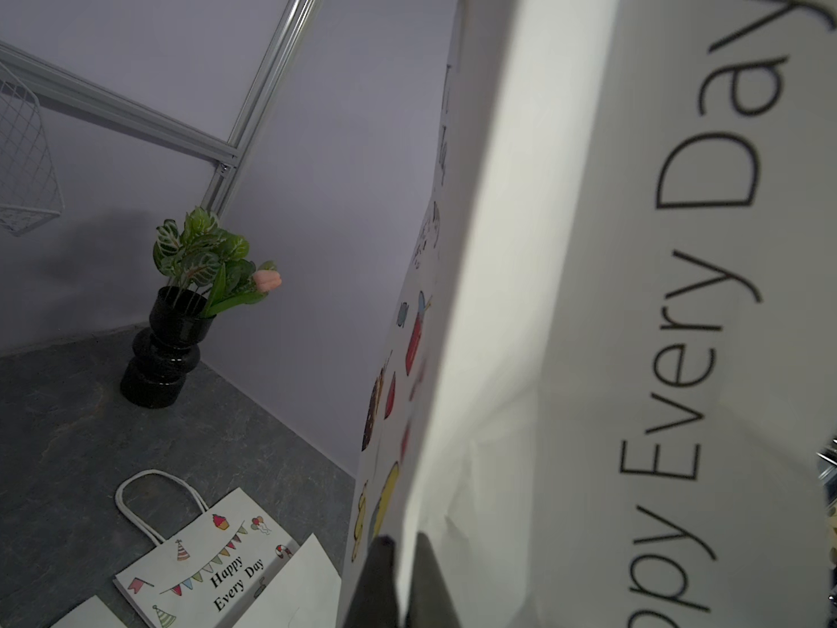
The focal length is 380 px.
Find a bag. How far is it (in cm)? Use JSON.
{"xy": [198, 580], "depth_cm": 47.6}
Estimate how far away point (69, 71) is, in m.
0.470
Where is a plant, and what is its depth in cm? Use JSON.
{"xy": [202, 255], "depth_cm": 61.7}
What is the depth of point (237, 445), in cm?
69.7
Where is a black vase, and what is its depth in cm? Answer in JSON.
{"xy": [164, 345], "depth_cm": 62.4}
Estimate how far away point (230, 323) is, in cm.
84.1
